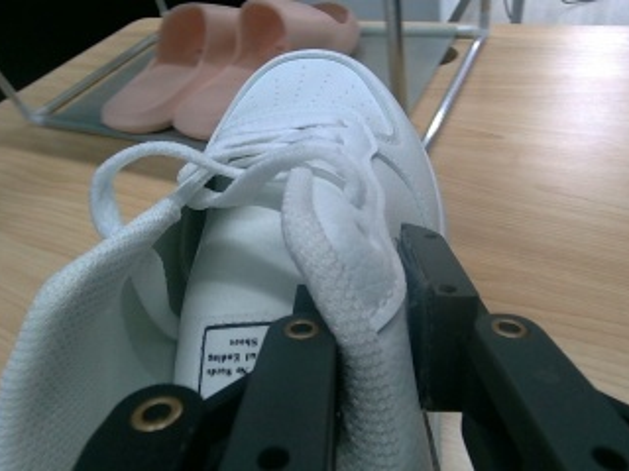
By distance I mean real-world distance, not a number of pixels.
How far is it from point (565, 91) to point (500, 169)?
0.123 m

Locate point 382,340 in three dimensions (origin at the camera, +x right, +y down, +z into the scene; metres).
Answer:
(0.012, 0.019, 0.075)

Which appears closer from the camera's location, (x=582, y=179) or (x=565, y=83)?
(x=582, y=179)

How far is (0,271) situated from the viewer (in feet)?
1.184

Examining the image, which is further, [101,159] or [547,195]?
[101,159]

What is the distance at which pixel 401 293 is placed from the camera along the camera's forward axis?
0.084m

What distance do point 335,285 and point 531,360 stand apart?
1.30 inches

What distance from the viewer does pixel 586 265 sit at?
0.248m

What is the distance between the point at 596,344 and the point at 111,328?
23.3 centimetres

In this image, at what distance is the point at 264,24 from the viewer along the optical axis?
18.21 inches

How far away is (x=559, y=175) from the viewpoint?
0.989ft

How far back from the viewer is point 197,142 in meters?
0.419

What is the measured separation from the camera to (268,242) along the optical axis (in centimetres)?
10.9

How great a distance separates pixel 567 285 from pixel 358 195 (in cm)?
20.5

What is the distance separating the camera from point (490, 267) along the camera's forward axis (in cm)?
26.2

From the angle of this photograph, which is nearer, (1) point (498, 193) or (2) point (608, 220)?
(2) point (608, 220)

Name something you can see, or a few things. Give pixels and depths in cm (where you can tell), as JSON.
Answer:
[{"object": "slippers", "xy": [225, 59], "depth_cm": 47.6}, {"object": "sneaker", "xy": [309, 165]}]

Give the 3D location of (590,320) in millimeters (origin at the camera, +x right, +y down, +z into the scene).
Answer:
(153, 47, 225)
